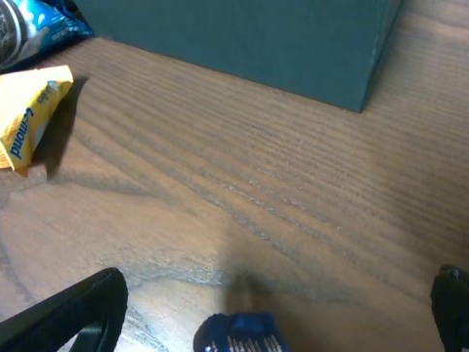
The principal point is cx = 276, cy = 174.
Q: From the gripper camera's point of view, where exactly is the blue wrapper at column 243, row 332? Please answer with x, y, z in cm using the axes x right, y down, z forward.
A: (-1.2, 5.9, 11.8)
